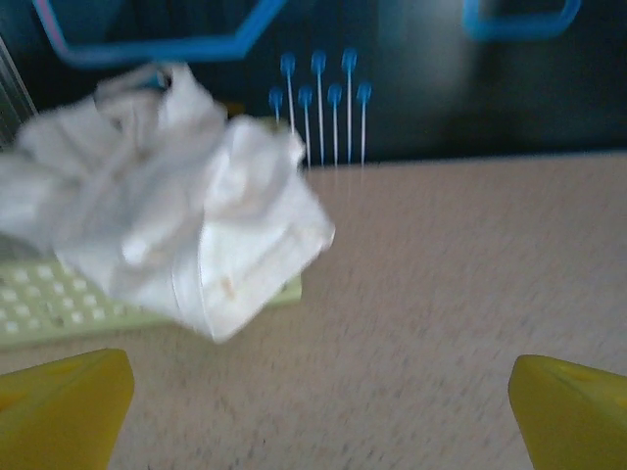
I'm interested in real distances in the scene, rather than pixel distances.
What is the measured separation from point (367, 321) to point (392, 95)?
0.312m

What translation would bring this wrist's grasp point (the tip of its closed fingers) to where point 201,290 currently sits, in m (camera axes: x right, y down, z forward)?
(-0.061, -0.005, 0.109)

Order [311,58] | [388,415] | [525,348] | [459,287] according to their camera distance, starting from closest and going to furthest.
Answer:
[388,415] → [525,348] → [459,287] → [311,58]

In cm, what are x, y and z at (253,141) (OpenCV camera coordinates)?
(-4.3, -6.7, 27.4)

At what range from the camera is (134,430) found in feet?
0.741

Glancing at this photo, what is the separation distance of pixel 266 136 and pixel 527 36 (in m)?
0.363

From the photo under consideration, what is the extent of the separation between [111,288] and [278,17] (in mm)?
351

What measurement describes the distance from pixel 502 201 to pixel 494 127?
0.145 m

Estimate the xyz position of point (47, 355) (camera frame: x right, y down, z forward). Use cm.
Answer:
(-19.0, 8.7, 27.0)

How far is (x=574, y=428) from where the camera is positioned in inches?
2.78

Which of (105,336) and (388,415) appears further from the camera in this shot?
(105,336)

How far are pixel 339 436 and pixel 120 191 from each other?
0.212 m

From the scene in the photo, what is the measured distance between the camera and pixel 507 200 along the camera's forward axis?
0.412 m

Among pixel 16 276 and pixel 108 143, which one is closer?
pixel 16 276

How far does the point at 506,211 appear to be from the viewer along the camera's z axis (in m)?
0.394

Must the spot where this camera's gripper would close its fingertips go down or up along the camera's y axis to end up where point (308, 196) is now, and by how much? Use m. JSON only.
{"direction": "up", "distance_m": 0.059}

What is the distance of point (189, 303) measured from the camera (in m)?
0.205

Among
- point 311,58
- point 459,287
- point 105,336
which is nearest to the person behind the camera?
point 105,336

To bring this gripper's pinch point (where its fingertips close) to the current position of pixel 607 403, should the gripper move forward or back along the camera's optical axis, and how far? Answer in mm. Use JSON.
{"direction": "back", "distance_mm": 27}

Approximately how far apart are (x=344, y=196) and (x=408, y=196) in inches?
2.81

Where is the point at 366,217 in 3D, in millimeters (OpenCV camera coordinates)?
(56, -17, 398)

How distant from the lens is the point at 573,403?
0.071m

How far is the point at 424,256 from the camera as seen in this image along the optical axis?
34.3cm

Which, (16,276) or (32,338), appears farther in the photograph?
(32,338)

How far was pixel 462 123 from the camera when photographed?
50.0 cm

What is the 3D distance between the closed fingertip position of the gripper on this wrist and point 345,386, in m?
0.164

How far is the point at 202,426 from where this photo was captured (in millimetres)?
226
